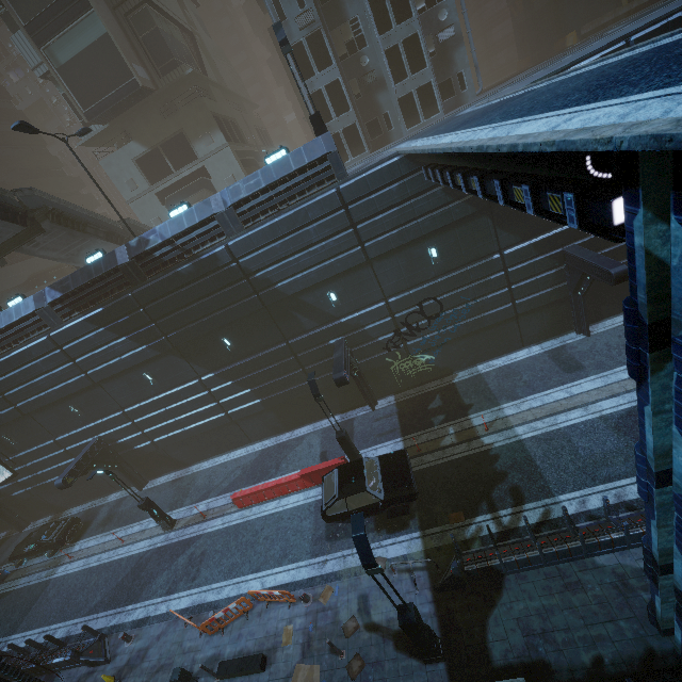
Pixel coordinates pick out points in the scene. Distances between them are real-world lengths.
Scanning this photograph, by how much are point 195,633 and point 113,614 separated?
19.1 feet

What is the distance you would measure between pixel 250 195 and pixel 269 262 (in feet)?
10.3

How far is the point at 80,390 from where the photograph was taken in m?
21.2

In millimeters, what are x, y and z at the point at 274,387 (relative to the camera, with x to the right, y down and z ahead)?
(-4022, 2799, 20594)

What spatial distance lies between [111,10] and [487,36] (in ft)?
157

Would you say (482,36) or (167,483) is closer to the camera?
(167,483)

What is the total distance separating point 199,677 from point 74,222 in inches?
997

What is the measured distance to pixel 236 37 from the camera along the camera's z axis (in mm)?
71062

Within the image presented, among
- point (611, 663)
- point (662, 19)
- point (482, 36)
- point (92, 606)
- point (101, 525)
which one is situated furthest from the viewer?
point (482, 36)

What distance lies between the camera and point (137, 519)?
2173 cm

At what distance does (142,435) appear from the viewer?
22641 mm

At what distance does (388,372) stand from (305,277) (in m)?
7.45

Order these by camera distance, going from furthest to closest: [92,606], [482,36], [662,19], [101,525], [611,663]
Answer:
[482,36], [101,525], [92,606], [662,19], [611,663]

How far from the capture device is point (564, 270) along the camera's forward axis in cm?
1688

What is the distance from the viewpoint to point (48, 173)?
47594 millimetres

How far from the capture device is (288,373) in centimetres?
2023

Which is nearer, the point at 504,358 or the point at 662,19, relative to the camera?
the point at 662,19

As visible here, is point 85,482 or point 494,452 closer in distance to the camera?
point 494,452

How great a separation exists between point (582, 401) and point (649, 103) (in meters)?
14.7

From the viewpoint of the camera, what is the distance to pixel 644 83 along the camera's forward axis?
412 cm

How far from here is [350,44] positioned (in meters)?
25.0

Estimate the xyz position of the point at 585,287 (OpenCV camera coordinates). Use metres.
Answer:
(11.51, -2.53, 16.05)

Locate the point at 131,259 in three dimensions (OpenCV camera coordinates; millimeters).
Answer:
(-10804, -4206, 17594)
